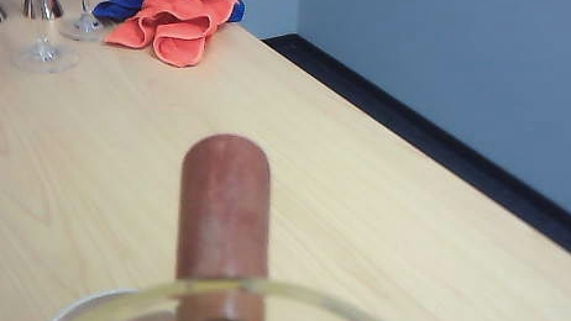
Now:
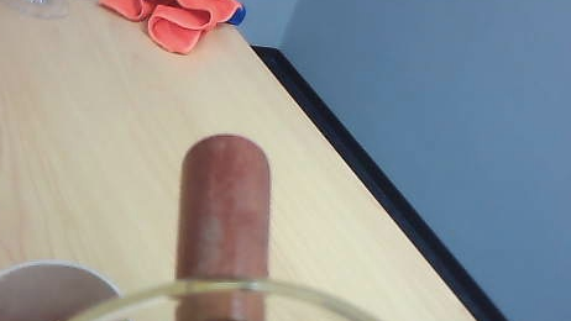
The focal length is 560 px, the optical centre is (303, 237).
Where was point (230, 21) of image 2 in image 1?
[231, 19]
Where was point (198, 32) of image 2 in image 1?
[202, 40]
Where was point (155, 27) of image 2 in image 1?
[161, 48]
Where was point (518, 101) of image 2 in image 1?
[553, 8]
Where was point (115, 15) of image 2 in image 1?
[122, 48]
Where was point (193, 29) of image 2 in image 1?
[196, 38]
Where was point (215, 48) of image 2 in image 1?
[224, 51]
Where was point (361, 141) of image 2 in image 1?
[401, 98]
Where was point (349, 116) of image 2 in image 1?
[382, 78]
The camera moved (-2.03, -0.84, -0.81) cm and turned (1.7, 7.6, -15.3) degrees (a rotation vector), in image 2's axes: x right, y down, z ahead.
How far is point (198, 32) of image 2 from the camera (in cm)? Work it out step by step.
In image 1: (202, 40)
Lens distortion: small
Without the rotation = (202, 40) rotated by (-1.7, -7.6, 15.3) degrees = (181, 23)
Disparity in x = 181 - 198 = -17 px
Pixels from centre = 181 - 303 = -122 px
Depth = (focal length × move right - pixels from centre × move ahead) / disparity = (560 × (-2.03) - (-122) × (-0.81)) / (-17) = (-1136.8 - 98.82) / (-17) = -1235.62 / (-17) = 72.7 cm
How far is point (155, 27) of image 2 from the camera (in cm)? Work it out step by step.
In image 1: (161, 48)
Lens distortion: small
Without the rotation = (161, 48) rotated by (-1.7, -7.6, 15.3) degrees = (137, 18)
Disparity in x = 137 - 155 = -18 px
Pixels from centre = 137 - 303 = -166 px
Depth = (focal length × move right - pixels from centre × move ahead) / disparity = (560 × (-2.03) - (-166) × (-0.81)) / (-18) = (-1136.8 - 134.46) / (-18) = -1271.26 / (-18) = 70.6 cm
